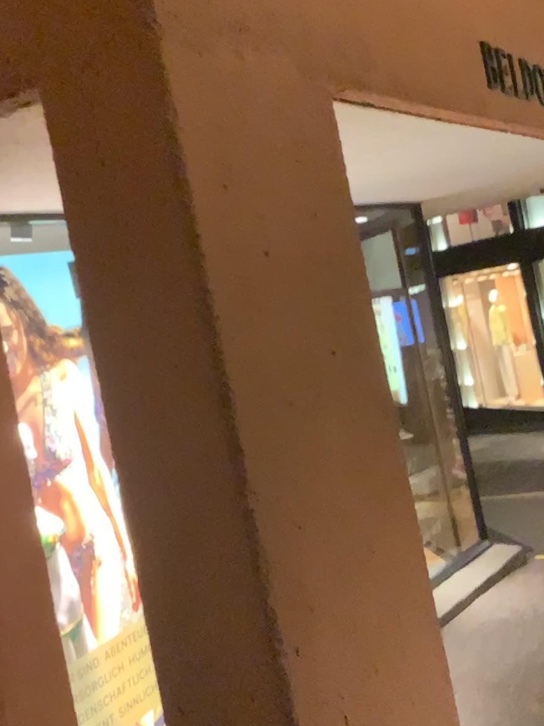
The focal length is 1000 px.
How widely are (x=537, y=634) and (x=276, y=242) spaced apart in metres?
3.59

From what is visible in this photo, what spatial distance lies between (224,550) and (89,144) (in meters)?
0.78

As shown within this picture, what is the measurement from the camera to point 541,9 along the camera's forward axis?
4674mm

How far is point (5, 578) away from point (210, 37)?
5.53ft

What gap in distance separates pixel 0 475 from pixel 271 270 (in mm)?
1305

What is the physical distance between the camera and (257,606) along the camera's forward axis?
181 centimetres

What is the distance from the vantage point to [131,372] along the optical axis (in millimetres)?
1870

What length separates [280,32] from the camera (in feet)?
7.25

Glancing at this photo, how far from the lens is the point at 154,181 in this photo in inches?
70.3

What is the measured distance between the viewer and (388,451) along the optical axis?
2.32 metres

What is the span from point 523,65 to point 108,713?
10.3ft

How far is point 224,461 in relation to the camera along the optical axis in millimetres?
1809

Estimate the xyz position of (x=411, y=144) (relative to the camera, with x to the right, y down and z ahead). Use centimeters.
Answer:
(57, -89, 406)

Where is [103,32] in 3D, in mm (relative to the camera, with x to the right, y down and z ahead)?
(-304, -597, 1775)

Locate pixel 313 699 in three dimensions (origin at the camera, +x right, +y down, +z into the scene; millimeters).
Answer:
(78, 633, 1923)

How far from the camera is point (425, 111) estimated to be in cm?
312

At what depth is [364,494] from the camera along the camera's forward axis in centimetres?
219
